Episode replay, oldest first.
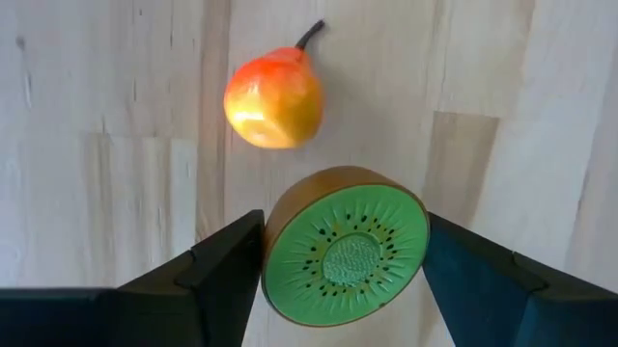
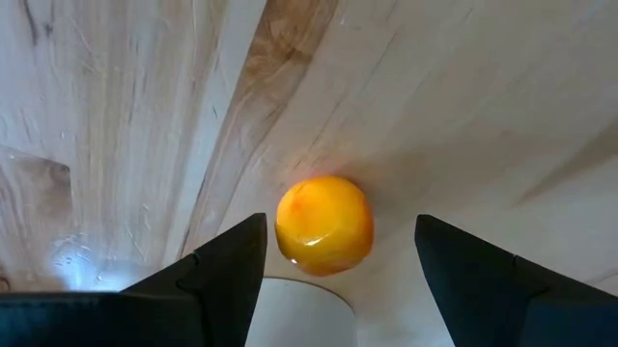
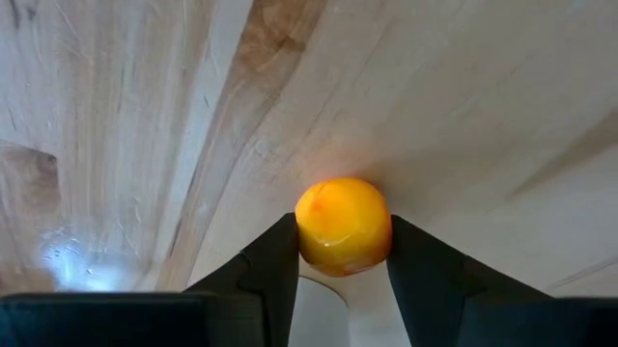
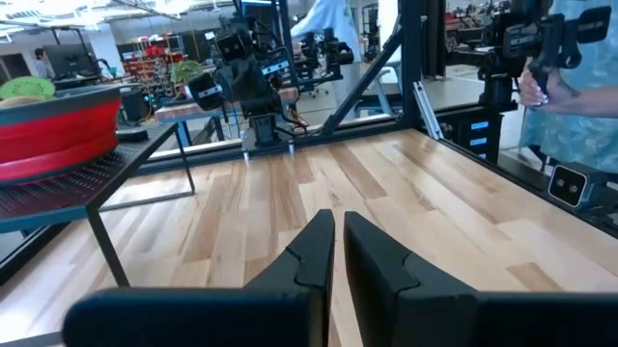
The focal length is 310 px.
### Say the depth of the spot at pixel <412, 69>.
77.1 centimetres.

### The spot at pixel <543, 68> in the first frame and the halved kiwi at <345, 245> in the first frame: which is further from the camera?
The spot at pixel <543, 68> in the first frame.

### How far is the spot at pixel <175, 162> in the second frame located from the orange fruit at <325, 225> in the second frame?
5.5 centimetres.

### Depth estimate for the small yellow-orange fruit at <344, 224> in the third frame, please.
9.0 centimetres.

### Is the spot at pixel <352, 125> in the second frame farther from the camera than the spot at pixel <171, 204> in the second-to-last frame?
Nope.

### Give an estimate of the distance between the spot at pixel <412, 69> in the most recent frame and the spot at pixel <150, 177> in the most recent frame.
67.5 centimetres.

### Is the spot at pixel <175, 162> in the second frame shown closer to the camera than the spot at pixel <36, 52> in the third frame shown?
Nope.

